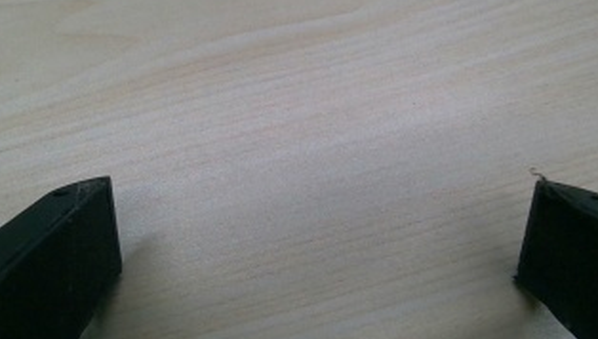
The spot at 362,27 is it farther from camera than the spot at 357,200? Yes or no? Answer: Yes.
The spot at 326,254 is it farther from camera than the spot at 385,40? Yes or no? Answer: No.
The spot at 73,6 is it farther from camera than the spot at 353,273? Yes or no? Answer: Yes.
